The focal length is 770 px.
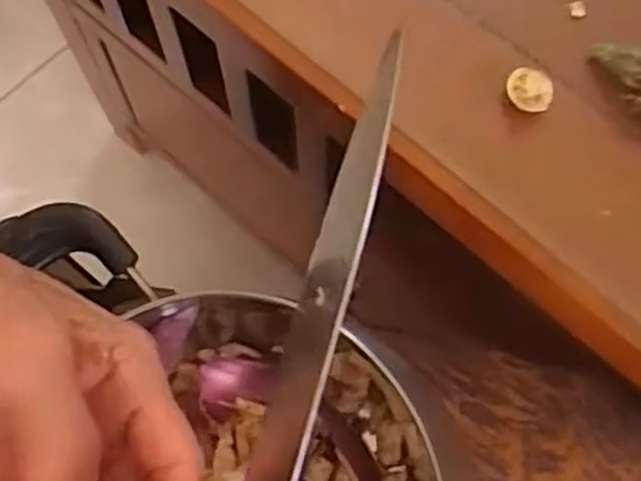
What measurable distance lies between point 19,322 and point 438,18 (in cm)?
24.5

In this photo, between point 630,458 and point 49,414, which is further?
point 630,458

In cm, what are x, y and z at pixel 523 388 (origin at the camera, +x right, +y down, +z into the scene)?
(9.3, 6.8, 35.3)

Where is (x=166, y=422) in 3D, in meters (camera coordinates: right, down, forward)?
(-0.048, 0.057, 0.240)

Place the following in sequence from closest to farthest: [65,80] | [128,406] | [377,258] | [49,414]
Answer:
[49,414]
[128,406]
[377,258]
[65,80]

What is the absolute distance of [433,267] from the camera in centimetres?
53.7

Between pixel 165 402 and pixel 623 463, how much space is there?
0.210 meters

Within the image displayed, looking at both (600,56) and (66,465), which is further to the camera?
(600,56)

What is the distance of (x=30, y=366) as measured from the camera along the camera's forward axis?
20.5 centimetres

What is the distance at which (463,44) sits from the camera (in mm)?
359

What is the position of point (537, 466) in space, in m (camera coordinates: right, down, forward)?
(0.095, 0.099, 0.335)

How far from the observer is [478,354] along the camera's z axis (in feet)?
1.207

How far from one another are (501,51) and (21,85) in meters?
0.720

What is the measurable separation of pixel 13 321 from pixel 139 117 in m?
0.563

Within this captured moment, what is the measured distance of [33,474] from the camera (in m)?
0.202

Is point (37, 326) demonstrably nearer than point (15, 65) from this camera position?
Yes

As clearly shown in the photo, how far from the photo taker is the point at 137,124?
76.9 cm

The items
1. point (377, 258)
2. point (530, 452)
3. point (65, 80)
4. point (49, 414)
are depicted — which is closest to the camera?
point (49, 414)

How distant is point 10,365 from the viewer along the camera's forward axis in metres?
0.206

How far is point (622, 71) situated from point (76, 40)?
51.4 centimetres

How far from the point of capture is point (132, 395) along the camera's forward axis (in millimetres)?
237

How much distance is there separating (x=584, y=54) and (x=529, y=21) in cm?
3.0

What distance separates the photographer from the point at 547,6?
14.38 inches
